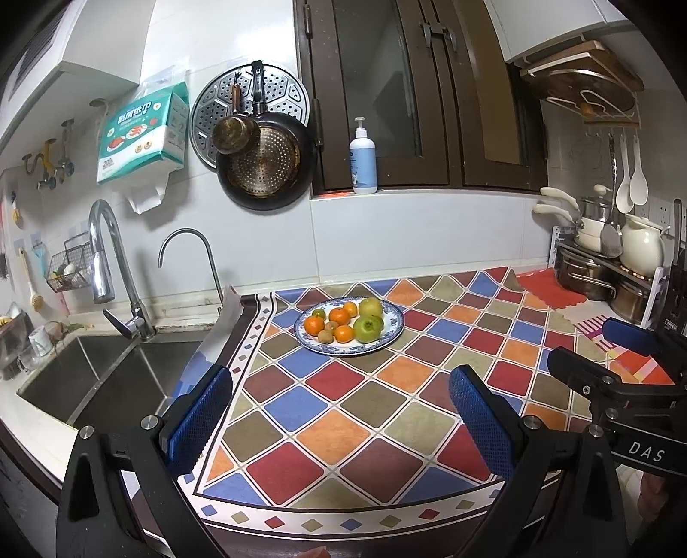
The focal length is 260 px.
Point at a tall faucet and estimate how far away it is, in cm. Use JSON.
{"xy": [139, 324], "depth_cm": 53.9}
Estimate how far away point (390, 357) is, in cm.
42.6
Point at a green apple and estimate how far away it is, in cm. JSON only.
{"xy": [366, 328], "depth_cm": 45.0}
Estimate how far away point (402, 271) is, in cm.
64.7
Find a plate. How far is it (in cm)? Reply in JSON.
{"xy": [394, 322], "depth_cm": 50.8}
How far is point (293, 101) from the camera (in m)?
0.47
